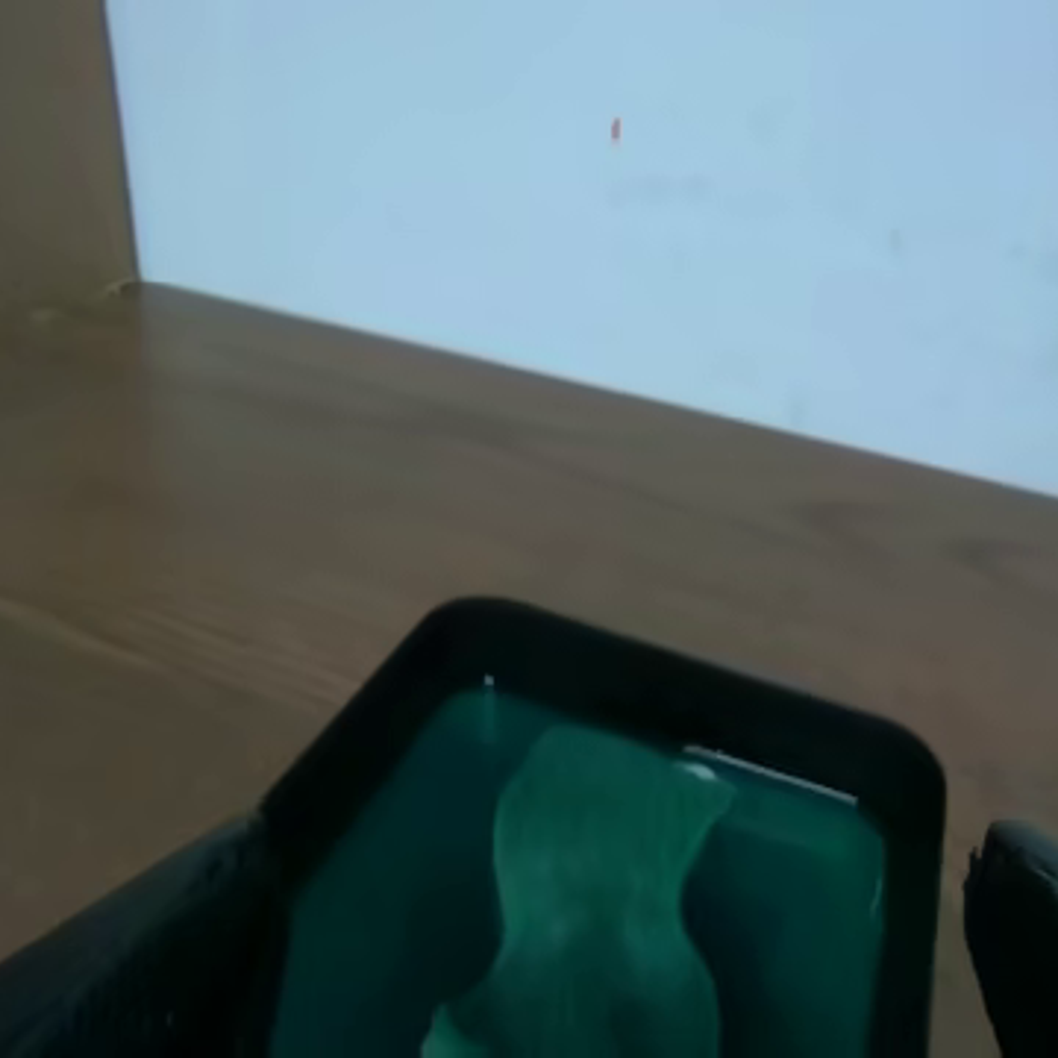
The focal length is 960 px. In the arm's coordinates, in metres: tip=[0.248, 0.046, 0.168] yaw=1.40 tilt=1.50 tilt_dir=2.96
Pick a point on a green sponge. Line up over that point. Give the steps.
Green sponge: at (595, 988)
Spot straight below the gripper: below the picture
Offset right in the picture ≈ 0.014 m
Offset up in the picture ≈ 0.086 m
Picture right, in the arm's axes = (cos(yaw), sin(yaw)) = (cos(1.40), sin(1.40)) = (0.170, 0.985)
Picture up, in the arm's axes = (-sin(yaw), cos(yaw)) = (-0.985, 0.170)
Move = offset right × picture right + offset up × picture up = 0.014 × (0.170, 0.985) + 0.086 × (-0.985, 0.170) = (-0.082, 0.028) m
New position = tip + move = (0.248, 0.046) + (-0.082, 0.028) = (0.166, 0.074) m
Distance to move = √((-0.082)² + 0.028²) = 0.087 m
Lined up before moving (within 0.02 m)? 0.087 ≥ 0.02, so no
